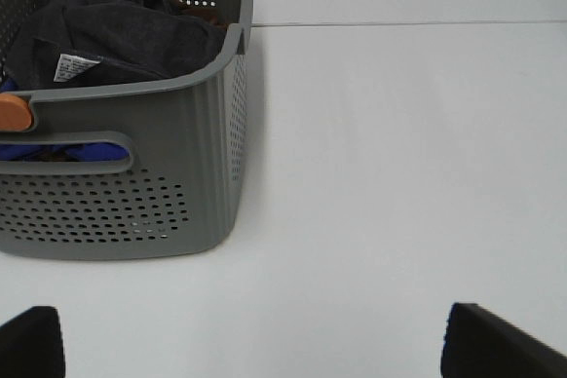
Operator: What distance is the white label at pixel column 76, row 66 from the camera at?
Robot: 42.7 centimetres
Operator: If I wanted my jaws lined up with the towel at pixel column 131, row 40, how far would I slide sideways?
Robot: 11.7 centimetres to the left
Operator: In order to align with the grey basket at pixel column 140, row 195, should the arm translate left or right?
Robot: left
